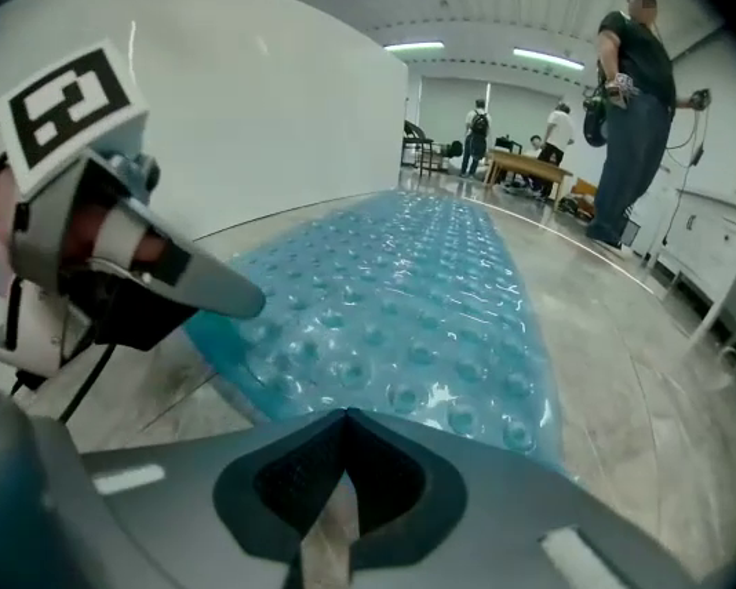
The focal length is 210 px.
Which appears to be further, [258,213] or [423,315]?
[258,213]

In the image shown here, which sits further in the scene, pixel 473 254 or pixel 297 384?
pixel 473 254

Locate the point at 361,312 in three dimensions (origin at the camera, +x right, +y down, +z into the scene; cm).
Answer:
(-0.6, 1.8, 20.8)

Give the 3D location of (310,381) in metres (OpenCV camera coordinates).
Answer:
(-0.042, 0.065, 0.144)

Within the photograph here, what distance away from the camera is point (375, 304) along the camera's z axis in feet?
0.72

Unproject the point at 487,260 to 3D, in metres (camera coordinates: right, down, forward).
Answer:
(0.209, -0.062, 0.344)

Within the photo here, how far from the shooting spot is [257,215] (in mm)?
453

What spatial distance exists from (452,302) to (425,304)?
0.113 feet

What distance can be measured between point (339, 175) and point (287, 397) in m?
0.68

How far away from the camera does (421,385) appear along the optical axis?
14.6 cm

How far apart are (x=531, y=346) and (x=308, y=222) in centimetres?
44.5

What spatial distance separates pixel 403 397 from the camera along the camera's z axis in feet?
0.45

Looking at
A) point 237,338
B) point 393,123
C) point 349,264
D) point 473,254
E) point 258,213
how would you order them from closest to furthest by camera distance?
point 237,338 → point 349,264 → point 473,254 → point 258,213 → point 393,123

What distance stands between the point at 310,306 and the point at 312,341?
0.153 feet

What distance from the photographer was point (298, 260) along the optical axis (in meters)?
0.29

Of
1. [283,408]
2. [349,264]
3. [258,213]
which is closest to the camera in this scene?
[283,408]

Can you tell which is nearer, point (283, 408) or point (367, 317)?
point (283, 408)

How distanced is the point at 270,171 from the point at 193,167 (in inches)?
7.16

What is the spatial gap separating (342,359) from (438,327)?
9.9cm

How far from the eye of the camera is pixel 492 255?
14.31 inches

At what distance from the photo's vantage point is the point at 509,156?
1.85m

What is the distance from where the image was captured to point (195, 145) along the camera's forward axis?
0.27 metres

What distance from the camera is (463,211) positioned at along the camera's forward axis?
66.5cm
